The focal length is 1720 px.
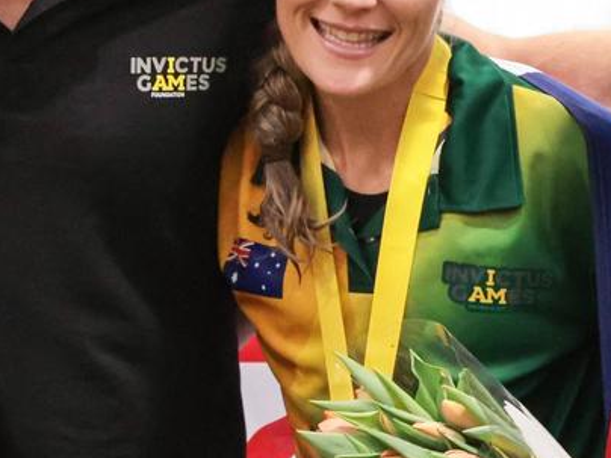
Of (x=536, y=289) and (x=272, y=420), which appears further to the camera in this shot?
(x=272, y=420)

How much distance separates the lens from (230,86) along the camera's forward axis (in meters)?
2.58

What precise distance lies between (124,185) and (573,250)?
2.12ft

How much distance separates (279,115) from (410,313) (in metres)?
0.33

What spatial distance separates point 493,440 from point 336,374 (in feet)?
0.96

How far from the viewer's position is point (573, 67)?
337cm

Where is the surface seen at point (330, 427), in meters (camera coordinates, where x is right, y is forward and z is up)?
(0.03, 2.30, -0.26)

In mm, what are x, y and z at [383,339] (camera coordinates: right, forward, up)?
(104, 2413, -150)

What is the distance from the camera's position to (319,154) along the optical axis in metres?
2.51

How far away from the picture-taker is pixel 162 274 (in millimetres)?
2546

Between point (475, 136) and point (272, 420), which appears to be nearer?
point (475, 136)

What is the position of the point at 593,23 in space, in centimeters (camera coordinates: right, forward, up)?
(109, 673, 79)

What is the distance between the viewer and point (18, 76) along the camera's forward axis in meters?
2.45

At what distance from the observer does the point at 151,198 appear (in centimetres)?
251

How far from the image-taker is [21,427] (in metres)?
2.48

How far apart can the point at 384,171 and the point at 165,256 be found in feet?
1.13

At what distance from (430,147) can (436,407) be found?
1.33 feet

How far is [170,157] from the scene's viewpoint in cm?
252

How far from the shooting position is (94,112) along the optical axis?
8.10ft

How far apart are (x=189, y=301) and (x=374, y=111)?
39cm
